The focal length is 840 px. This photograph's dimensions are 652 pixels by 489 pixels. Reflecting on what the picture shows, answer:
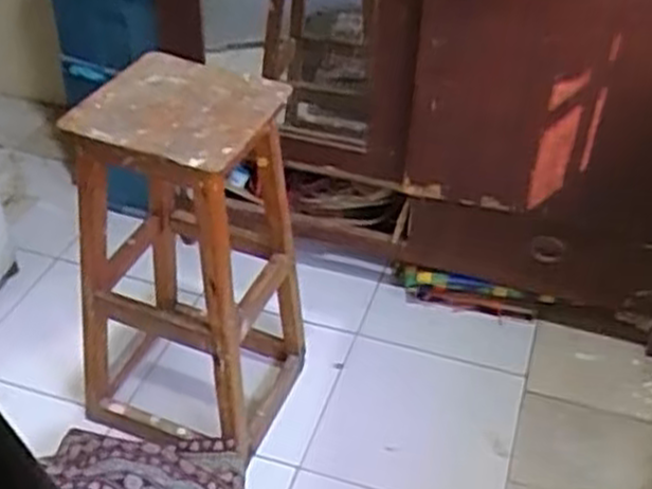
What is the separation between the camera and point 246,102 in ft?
4.234

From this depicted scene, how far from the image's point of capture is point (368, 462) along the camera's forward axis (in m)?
1.619

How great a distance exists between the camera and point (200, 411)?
5.424 feet

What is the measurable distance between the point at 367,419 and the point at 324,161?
535mm

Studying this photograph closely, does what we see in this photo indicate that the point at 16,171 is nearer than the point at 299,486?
No

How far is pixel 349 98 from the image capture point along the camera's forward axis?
6.673ft

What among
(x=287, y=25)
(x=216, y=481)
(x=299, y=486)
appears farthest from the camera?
(x=287, y=25)

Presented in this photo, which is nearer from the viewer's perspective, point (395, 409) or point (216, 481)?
point (216, 481)

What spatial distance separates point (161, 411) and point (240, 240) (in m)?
0.389

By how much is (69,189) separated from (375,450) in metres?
1.016

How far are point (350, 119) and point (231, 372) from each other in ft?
2.898

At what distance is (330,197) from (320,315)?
0.264 m

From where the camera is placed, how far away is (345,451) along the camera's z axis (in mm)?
1632

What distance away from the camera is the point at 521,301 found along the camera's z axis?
1.845 meters

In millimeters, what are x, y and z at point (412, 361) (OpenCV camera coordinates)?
(185, 251, 1802)

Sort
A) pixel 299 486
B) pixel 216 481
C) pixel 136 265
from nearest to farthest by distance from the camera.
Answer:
pixel 216 481
pixel 299 486
pixel 136 265

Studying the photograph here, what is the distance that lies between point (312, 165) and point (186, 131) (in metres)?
0.546

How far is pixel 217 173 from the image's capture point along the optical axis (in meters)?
1.214

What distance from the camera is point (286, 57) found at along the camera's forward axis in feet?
6.756

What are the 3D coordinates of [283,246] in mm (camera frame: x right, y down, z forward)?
(-77, 3, 1505)

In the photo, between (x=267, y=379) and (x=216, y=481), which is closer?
(x=216, y=481)

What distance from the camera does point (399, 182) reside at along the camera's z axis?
1.700 meters

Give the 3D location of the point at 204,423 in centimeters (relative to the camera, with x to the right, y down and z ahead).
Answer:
(-23.9, 35.4, 165.7)
